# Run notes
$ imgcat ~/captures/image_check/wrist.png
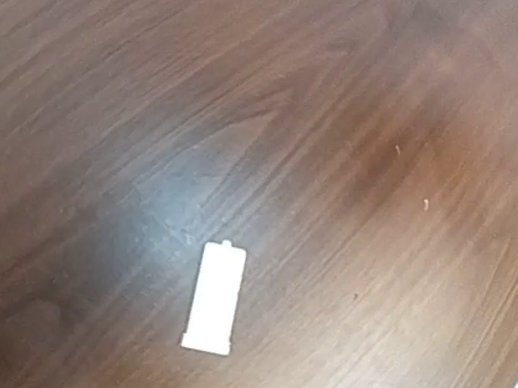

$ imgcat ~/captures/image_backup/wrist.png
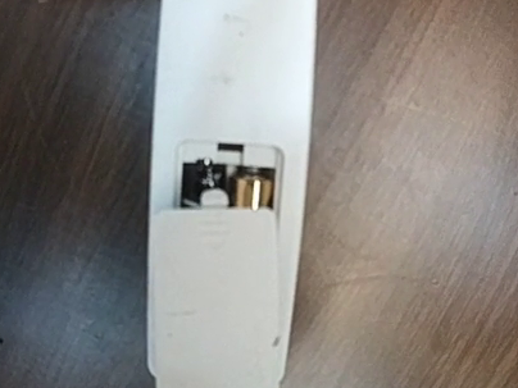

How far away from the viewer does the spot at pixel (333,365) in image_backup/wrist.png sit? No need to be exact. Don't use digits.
thirteen centimetres

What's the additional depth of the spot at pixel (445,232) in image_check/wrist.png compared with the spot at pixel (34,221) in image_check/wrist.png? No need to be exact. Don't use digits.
five centimetres

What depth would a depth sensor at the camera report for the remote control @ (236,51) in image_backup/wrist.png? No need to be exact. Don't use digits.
nine centimetres

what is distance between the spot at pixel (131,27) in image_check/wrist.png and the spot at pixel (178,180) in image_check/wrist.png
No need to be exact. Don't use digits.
twelve centimetres

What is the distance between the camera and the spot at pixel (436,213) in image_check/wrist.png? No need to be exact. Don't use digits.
twenty-eight centimetres

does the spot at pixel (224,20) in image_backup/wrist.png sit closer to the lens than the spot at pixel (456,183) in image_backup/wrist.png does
yes

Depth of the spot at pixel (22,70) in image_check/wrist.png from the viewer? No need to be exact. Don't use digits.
twenty-six centimetres

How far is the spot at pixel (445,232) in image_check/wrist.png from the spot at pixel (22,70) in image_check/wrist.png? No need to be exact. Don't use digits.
thirty-one centimetres

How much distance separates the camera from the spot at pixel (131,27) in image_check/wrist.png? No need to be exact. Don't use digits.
twenty-eight centimetres

